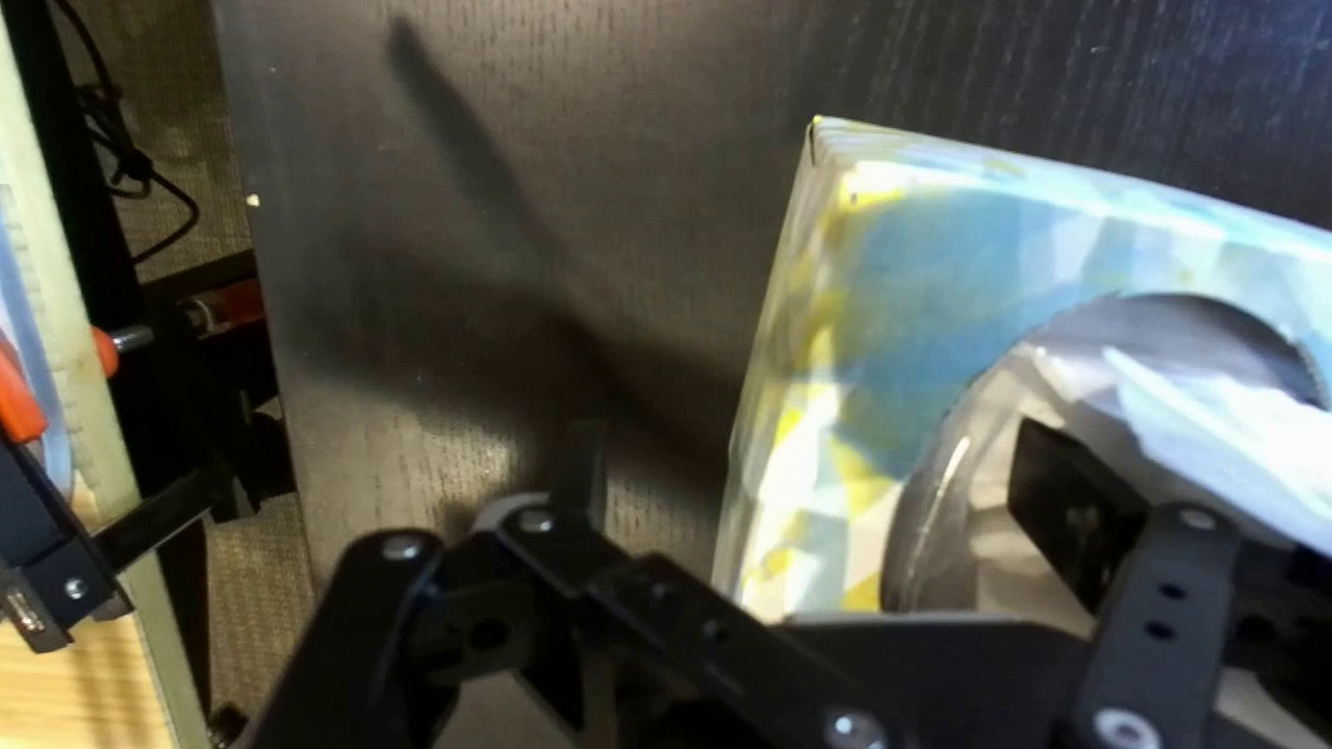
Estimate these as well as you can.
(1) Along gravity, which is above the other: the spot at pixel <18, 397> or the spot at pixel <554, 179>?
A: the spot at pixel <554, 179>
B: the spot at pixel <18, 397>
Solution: B
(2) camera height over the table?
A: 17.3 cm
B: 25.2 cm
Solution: B
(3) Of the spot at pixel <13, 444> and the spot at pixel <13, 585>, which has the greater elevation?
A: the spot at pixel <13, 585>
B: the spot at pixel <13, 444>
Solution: A
